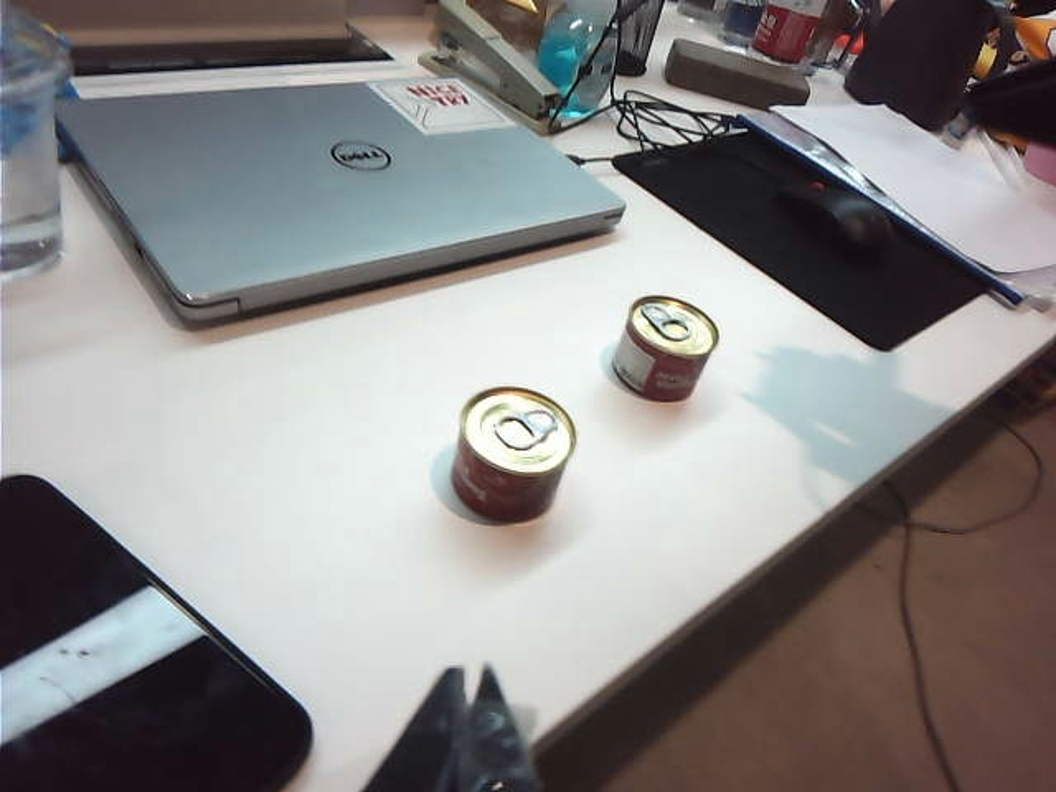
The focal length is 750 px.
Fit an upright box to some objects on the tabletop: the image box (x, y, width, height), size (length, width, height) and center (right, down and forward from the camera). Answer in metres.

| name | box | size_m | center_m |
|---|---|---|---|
| small tin can | [452, 386, 124, 135] | [0.051, 0.049, 0.038] | [-0.008, 0.030, 0.351] |

